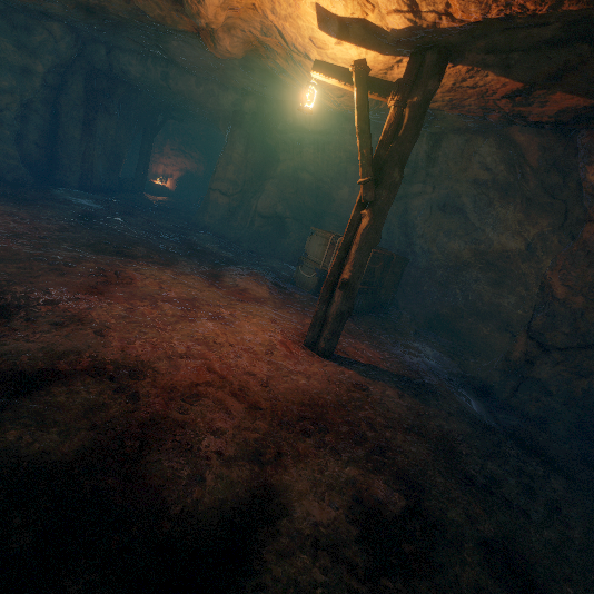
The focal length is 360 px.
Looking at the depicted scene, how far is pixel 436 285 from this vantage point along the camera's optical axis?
11.4 meters

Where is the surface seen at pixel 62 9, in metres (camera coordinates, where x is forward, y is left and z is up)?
(7.99, 5.45, 6.67)

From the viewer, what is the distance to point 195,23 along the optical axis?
6833 mm

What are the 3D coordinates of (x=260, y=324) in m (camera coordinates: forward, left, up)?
(6.28, 0.66, -0.49)

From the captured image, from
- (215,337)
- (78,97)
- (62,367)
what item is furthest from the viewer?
(78,97)

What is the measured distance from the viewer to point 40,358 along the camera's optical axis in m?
3.53

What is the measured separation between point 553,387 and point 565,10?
538cm

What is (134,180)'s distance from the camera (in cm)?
1770

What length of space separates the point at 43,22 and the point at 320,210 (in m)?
10.4

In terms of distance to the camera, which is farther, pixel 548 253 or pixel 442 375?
pixel 548 253

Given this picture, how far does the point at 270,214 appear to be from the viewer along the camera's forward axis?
13734mm

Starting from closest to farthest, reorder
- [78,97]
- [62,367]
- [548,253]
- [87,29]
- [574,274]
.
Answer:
1. [62,367]
2. [574,274]
3. [548,253]
4. [87,29]
5. [78,97]

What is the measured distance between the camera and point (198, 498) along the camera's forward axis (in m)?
2.70

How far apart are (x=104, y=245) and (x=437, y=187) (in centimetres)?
969

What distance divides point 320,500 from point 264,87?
454 inches

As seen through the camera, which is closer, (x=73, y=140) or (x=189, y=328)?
(x=189, y=328)

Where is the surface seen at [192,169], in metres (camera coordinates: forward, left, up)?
(22.40, 6.69, 8.12)

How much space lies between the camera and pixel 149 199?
56.8 feet

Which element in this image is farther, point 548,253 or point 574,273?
point 548,253

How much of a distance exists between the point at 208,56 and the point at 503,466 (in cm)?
1157

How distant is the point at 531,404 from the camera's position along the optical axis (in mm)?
6401

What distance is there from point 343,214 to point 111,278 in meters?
9.78

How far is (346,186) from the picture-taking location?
13511mm
